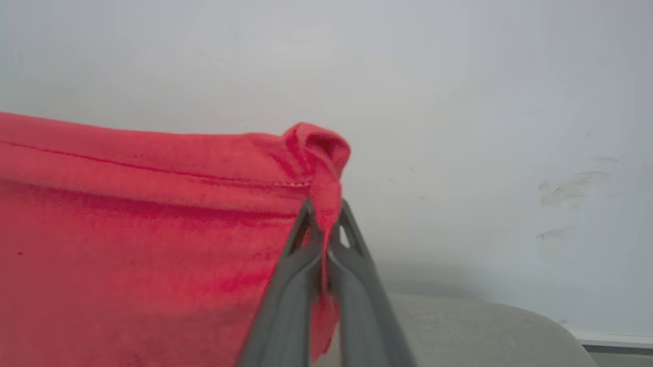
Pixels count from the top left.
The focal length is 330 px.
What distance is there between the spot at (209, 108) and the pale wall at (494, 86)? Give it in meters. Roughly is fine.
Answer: 0.35m
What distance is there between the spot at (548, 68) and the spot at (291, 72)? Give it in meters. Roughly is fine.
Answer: 0.29m
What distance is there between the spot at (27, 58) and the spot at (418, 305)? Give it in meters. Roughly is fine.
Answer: 0.58m
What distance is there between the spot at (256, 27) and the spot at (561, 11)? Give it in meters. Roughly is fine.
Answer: 0.32m
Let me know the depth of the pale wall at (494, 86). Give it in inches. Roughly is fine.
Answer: 15in
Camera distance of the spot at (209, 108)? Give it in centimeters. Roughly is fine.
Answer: 41cm
